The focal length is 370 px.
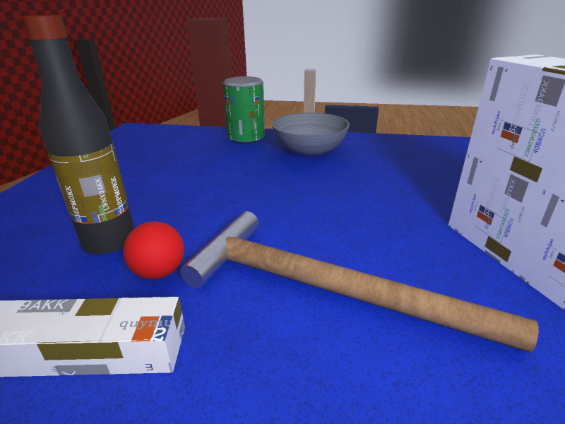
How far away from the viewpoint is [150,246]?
338 mm

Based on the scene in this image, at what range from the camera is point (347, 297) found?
345 millimetres

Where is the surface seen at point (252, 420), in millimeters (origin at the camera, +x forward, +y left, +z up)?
(247, 20, -139)

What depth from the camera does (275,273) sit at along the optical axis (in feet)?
1.194

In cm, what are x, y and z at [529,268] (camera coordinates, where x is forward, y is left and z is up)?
(35.3, -23.6, -5.4)

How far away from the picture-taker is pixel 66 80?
33.2 cm

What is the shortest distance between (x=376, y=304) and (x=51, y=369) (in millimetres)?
263

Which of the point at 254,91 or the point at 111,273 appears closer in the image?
the point at 111,273

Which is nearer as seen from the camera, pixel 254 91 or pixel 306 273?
pixel 306 273

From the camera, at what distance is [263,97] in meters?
0.685

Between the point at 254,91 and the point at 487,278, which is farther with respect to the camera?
the point at 254,91

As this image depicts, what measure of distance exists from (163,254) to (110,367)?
10.3 cm

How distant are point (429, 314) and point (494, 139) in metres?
0.188

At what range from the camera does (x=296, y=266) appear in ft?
1.152

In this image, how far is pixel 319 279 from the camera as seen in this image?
342 millimetres

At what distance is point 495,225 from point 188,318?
0.318 metres

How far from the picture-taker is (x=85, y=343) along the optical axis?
0.852 ft
